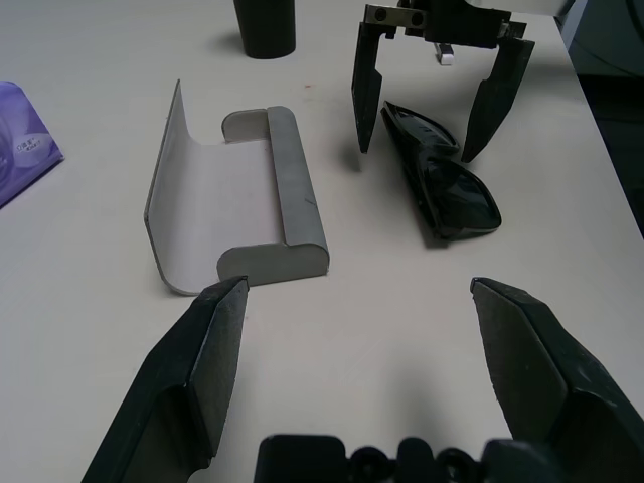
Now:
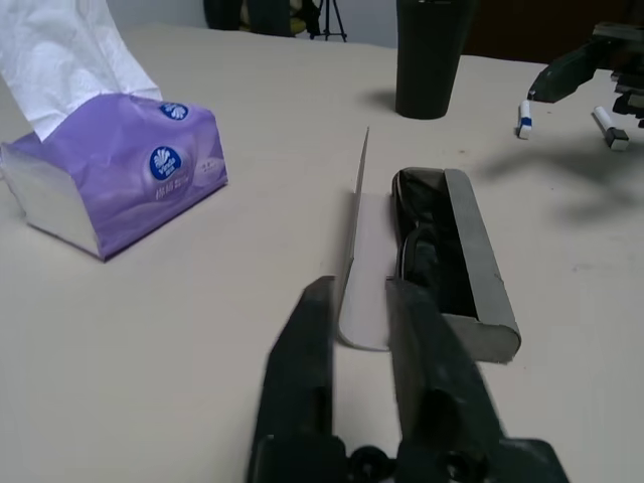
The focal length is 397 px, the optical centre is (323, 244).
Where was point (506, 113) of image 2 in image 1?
[353, 40]
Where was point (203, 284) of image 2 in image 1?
[37, 265]
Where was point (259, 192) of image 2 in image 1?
[98, 162]
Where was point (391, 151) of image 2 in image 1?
[238, 96]
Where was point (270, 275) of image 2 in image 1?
[107, 242]
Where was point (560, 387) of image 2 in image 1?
[366, 286]
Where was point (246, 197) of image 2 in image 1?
[84, 169]
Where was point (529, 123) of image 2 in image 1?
hidden
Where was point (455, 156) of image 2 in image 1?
[299, 92]
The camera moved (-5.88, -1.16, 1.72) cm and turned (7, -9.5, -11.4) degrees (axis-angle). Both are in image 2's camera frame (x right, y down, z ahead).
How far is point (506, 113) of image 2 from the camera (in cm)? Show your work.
In image 1: (353, 40)
Lens distortion: small
Without the rotation = (353, 40) rotated by (-7, 9.5, 11.4) degrees = (452, 108)
Shift in x = 452 − 506 = -54 px
Pixels from centre = 452 − 323 = 129 px
Depth = (focal length × move right − pixels from centre × move ahead) / shift = (397 × (-5.88) − 129 × 1.72) / (-54) = (-2334.36 − 221.88) / (-54) = -2556.24 / (-54) = 47.3 cm
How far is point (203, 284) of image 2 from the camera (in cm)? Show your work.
In image 1: (37, 265)
Lens distortion: small
Without the rotation = (37, 265) rotated by (-7, 9.5, 11.4) degrees = (122, 264)
Shift in x = 122 − 203 = -81 px
Pixels from centre = 122 − 323 = -201 px
Depth = (focal length × move right − pixels from centre × move ahead) / shift = (397 × (-5.88) − (-201) × 1.72) / (-81) = (-2334.36 − (-345.72)) / (-81) = -1988.64 / (-81) = 24.6 cm
